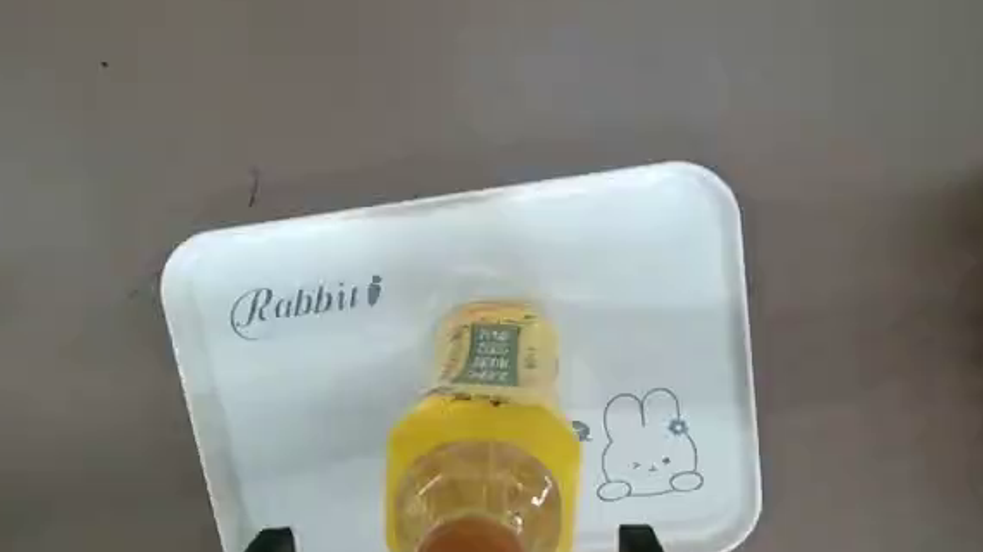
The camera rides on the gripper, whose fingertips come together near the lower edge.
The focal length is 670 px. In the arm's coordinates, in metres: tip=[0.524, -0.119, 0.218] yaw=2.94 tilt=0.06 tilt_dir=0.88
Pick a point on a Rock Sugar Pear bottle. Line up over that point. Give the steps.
Rock Sugar Pear bottle: pixel (475, 478)
Where the gripper would land: (463, 532)
Error right in the picture ≈ 0.001 m
Error up in the picture ≈ 0.004 m
Picture right, in the arm's axes = (cos(yaw), sin(yaw)) = (cos(2.94), sin(2.94)) = (-0.980, 0.200)
Picture up, in the arm's axes = (-sin(yaw), cos(yaw)) = (-0.200, -0.980)
Move = error right × picture right + error up × picture up = 0.001 × (-0.980, 0.200) + 0.004 × (-0.200, -0.980) = (-0.002, -0.004) m
Goal = tip + move = (0.524, -0.119) + (-0.002, -0.004) = (0.522, -0.123) m
Distance to move = √((-0.002)² + (-0.004)²) = 0.004 m
Lined up to begin with (within 0.02 m)? 0.004 < 0.02, so yes
